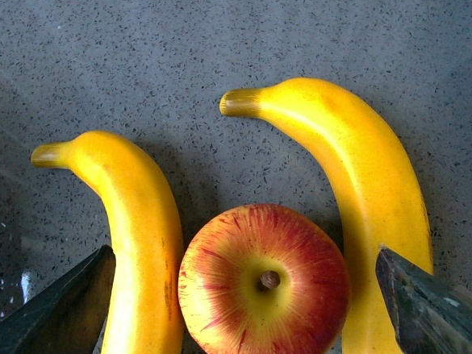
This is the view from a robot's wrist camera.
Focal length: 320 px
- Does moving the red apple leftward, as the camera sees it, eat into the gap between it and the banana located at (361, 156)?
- no
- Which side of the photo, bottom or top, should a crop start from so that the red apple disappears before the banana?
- bottom
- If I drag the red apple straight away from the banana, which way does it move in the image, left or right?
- left
